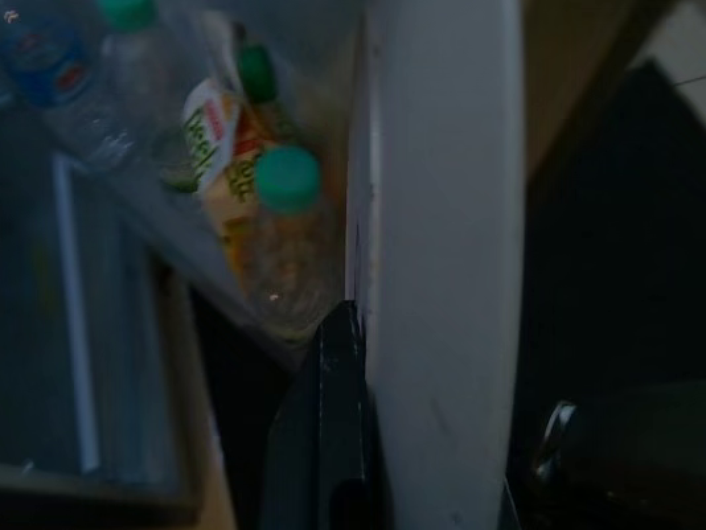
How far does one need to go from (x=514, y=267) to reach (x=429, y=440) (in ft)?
0.07

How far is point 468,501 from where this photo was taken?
0.06m

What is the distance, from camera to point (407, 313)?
0.218ft

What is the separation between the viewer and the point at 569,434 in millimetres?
432

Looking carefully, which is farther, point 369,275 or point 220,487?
point 220,487

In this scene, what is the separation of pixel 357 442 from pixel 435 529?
0.048 ft

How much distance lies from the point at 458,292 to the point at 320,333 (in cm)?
3.2

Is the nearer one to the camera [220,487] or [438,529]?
[438,529]

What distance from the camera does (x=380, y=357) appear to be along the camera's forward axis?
0.243 feet

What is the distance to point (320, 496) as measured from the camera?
65 millimetres

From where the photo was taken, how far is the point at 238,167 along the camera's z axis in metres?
0.25

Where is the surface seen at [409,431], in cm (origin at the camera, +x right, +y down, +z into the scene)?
(0.7, 2.0, 6.5)

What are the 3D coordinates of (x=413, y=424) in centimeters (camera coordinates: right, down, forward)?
(0.7, 1.9, 6.4)

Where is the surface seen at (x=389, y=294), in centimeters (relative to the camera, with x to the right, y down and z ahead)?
(0.5, 0.4, 7.2)

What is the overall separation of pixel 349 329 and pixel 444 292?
0.096 ft

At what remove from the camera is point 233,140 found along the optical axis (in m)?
0.25

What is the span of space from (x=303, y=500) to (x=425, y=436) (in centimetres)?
1.7

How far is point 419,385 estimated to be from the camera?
63mm

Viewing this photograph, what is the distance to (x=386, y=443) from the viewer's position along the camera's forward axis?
2.78 inches
